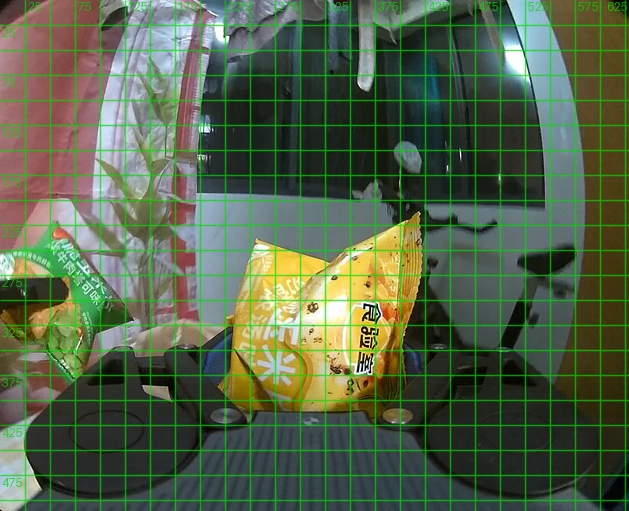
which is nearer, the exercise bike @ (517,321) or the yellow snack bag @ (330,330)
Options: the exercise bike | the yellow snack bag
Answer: the yellow snack bag
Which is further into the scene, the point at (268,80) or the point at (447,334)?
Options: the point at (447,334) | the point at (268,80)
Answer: the point at (268,80)
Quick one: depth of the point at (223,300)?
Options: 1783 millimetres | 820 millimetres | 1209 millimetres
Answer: 1209 millimetres
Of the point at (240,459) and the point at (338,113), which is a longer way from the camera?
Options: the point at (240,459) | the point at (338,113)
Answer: the point at (338,113)
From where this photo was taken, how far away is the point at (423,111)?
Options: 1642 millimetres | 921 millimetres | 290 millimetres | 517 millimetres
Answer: 1642 millimetres
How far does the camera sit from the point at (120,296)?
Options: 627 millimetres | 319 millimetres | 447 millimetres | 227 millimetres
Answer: 627 millimetres
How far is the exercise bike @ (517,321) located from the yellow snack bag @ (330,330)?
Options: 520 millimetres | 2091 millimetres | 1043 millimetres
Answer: 1043 millimetres
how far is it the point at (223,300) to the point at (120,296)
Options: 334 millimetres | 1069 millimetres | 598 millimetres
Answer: 598 millimetres
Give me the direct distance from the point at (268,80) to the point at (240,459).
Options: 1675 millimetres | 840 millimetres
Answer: 1675 millimetres
